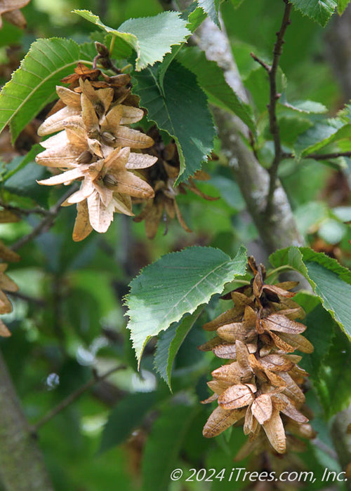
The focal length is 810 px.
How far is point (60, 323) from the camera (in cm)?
58.6
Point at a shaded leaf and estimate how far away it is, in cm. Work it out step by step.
Position in the image: (178, 113)
Edge pixels: (156, 67), (201, 165)
Apparent size = sqrt((201 - 156)**2 + (165 - 67)**2) = 108 px
True size ~ 4.4 cm
Depth = focal length * true size / apparent size = 810 * 4.4 / 108 = 33.0 cm
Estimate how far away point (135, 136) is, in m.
0.308
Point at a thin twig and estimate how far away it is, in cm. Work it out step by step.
Position in the image: (73, 398)
Edge pixels: (31, 429), (123, 365)
Apparent size = sqrt((123 - 31)**2 + (429 - 365)**2) = 112 px
True size ~ 6.0 cm
Depth = focal length * true size / apparent size = 810 * 6.0 / 112 = 43.4 cm
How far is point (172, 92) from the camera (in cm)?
33.3
